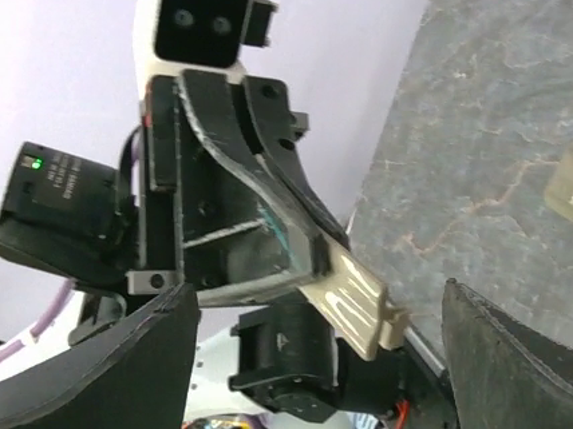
Can you tell me whether the cover near (356,298) or the surface at (522,199) is closer to the camera? the cover near (356,298)
Find the distance between the surface at (561,201) and the camera. 35.2 cm
What's the depth to the surface at (68,338)? 38.4 cm
How far is the surface at (66,167) to the cover near (356,298)? 20.1 cm
What is the depth value of the surface at (66,167)? 30.5 cm
